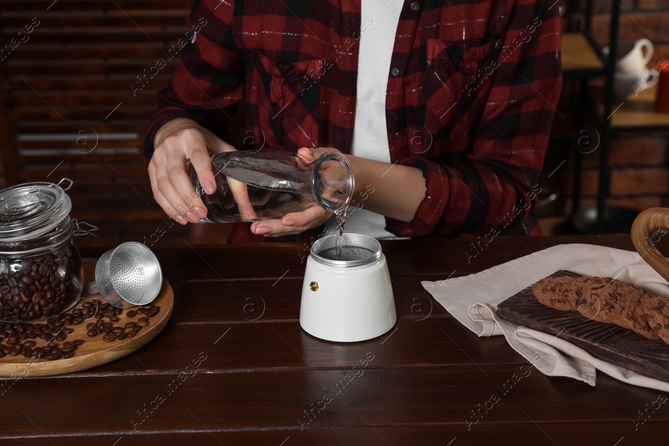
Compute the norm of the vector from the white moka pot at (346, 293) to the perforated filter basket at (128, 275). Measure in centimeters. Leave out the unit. 23.5
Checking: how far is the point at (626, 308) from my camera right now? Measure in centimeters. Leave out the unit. 88.8
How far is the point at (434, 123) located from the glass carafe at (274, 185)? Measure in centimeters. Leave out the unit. 32.0
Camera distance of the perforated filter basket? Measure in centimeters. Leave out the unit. 96.2
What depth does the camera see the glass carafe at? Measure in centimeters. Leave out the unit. 96.0
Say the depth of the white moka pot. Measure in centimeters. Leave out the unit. 89.2
